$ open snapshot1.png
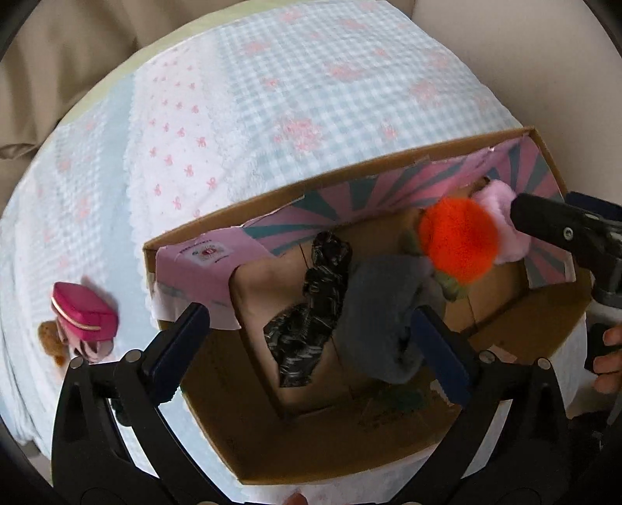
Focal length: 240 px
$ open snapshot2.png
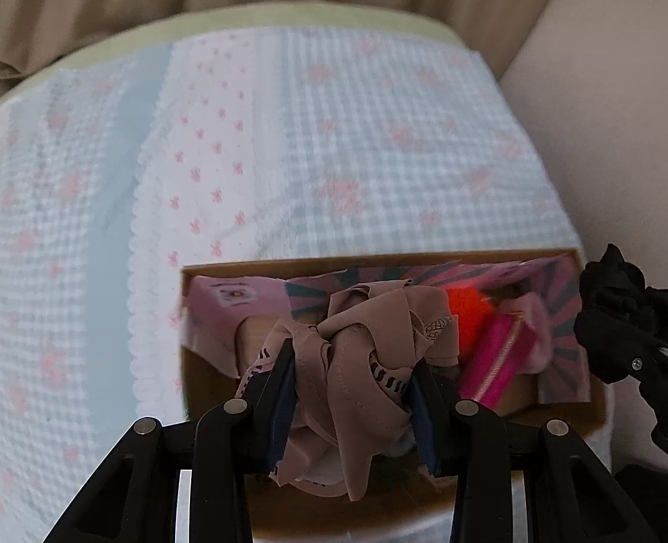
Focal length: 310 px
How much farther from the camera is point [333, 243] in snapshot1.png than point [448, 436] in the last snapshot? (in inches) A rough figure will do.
4 in
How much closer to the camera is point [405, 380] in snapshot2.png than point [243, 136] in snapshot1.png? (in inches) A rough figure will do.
6 in
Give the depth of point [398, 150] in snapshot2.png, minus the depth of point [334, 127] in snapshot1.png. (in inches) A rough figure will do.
4 in
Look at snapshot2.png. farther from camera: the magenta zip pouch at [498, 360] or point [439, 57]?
Point [439, 57]
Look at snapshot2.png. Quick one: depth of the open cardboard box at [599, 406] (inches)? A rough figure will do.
7 in
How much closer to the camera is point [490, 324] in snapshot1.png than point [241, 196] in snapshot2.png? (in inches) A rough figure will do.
5 in
